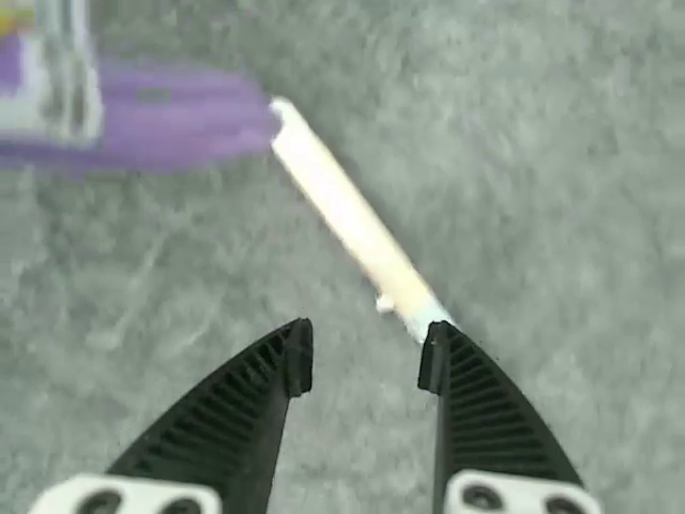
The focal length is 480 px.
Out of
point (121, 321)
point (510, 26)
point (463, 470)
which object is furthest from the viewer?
point (121, 321)

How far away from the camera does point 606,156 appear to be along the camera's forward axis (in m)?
0.142

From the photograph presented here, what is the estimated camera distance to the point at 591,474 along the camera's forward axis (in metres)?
0.174

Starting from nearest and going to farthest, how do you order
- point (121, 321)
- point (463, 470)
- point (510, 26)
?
1. point (463, 470)
2. point (510, 26)
3. point (121, 321)

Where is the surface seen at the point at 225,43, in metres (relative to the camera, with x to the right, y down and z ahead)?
(-0.035, -0.059, 0.133)

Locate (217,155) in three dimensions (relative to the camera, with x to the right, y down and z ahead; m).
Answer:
(-0.039, -0.030, 0.140)

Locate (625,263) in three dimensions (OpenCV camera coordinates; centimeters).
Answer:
(8.5, 0.2, 15.1)

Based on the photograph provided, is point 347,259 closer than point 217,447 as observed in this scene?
No

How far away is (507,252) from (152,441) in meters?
0.111

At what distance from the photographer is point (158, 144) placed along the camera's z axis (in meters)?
0.139

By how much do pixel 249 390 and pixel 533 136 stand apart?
0.104 m

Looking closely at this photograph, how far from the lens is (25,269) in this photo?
5.86 inches

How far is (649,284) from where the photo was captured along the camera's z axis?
6.03 inches

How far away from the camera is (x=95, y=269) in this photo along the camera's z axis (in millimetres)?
149

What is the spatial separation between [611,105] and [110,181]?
0.480 ft

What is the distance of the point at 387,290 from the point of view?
0.148 metres

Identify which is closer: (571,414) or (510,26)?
(510,26)

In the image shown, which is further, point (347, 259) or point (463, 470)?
point (347, 259)

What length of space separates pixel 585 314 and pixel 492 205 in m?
0.048

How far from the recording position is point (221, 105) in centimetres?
13.6

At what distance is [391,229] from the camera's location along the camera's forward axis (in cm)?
14.7

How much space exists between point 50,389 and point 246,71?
0.400 feet

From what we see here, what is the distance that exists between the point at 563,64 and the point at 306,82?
0.072 meters
